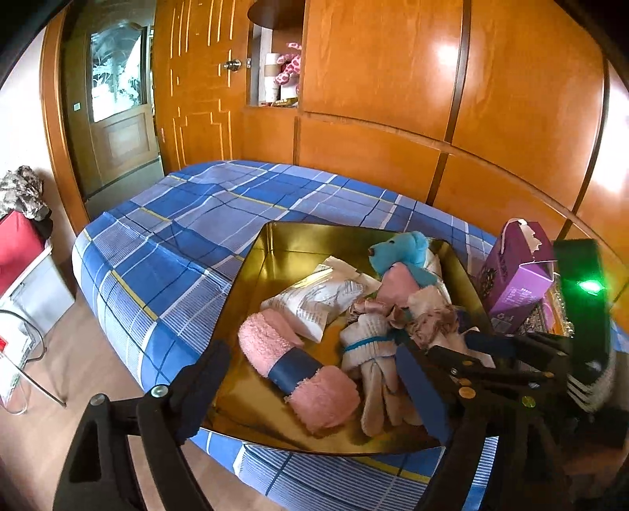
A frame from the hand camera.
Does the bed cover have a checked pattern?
Yes, it does
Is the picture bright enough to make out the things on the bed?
Yes, it's well lit
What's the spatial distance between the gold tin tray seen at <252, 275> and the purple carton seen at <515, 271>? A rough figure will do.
31 cm.
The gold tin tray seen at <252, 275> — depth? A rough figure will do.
29 cm.
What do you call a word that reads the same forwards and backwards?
A palindrome
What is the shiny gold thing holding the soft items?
A tray
